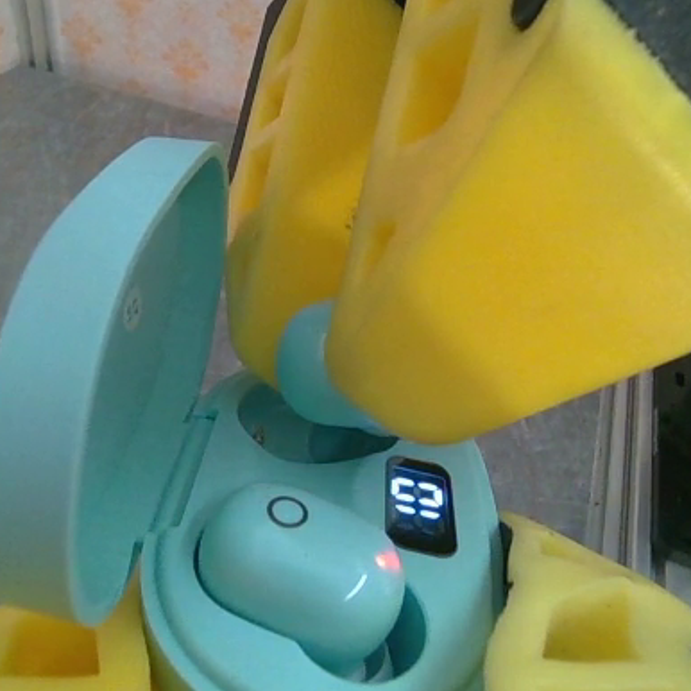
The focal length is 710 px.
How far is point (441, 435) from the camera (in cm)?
6.9
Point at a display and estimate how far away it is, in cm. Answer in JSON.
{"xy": [418, 503], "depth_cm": 8.2}
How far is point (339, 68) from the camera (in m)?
0.095
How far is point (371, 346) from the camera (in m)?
0.064
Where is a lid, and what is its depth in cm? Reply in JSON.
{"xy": [99, 360], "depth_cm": 4.9}
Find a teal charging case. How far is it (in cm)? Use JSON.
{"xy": [108, 460], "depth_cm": 7.2}
